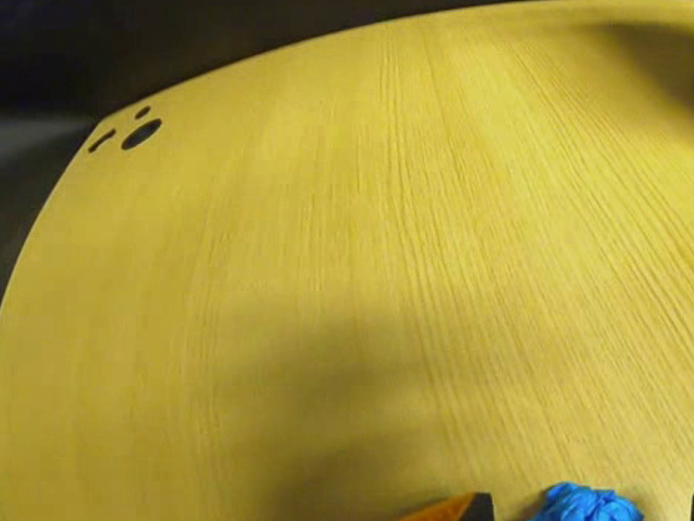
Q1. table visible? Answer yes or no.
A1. Yes.

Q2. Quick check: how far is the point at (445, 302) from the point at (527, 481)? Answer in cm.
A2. 9.7 centimeters.

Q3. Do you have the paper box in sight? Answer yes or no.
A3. No.

